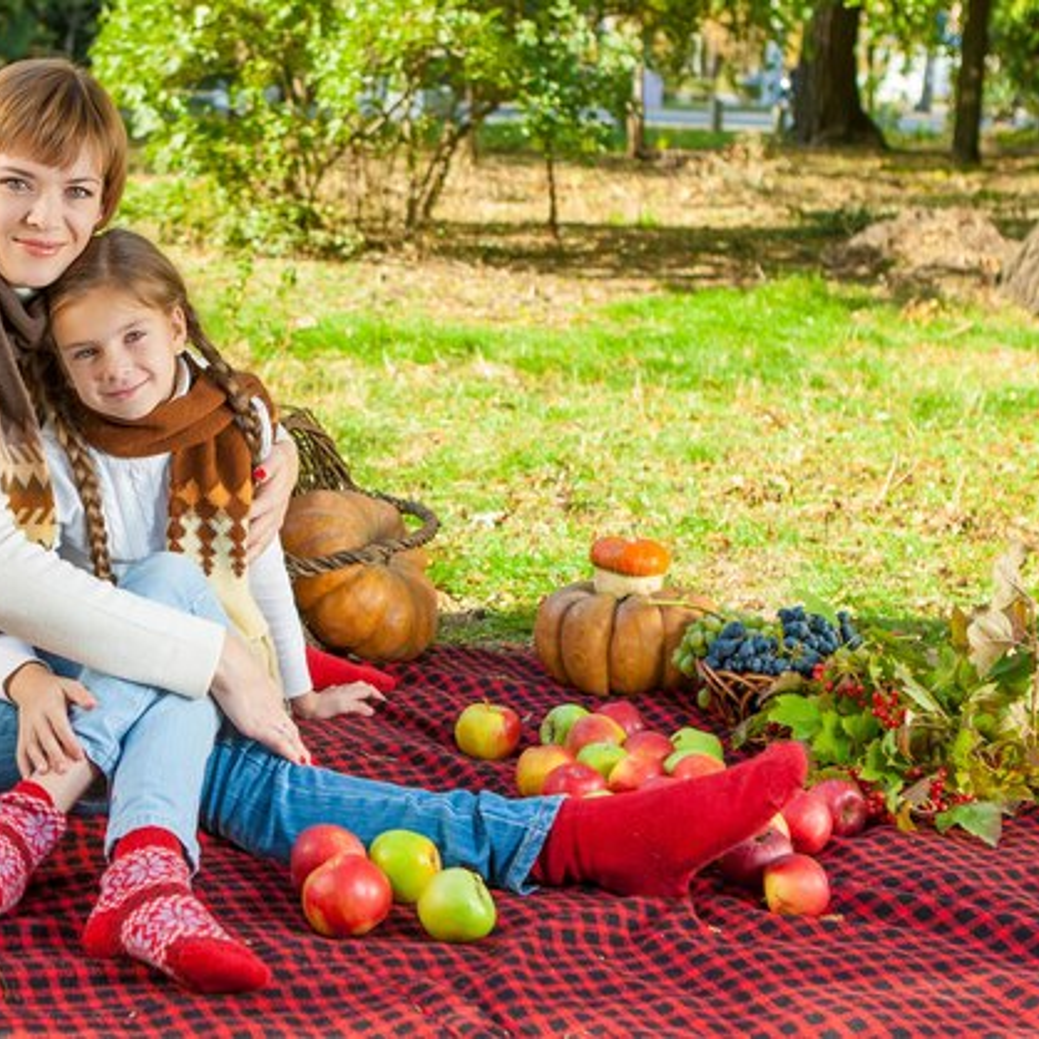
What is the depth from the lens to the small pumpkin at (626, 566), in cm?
512.9
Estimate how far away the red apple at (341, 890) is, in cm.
353.1
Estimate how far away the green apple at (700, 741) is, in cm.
441.0
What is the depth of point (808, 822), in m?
3.943
